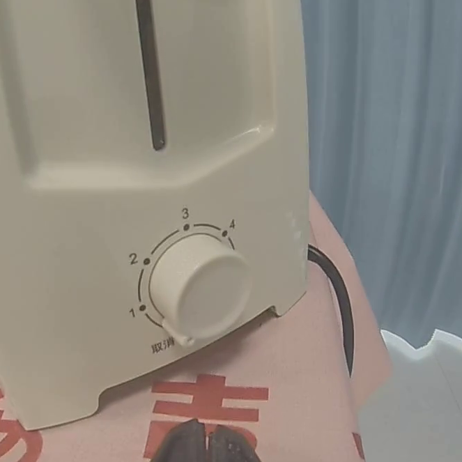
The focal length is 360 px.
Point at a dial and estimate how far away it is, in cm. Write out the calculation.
Position in the image: (199, 290)
Edge pixels: (157, 310), (247, 265)
Span in pixels = √((247 − 157)² + (310 − 265)²) = 101 px
Real span ≈ 2.9 cm
Distance = focal length × real span / span in pixels = 360 × 2.9 / 101 = 10.3 cm
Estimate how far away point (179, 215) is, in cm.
10.1
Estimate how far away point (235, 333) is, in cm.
14.6
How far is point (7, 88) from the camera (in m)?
0.070
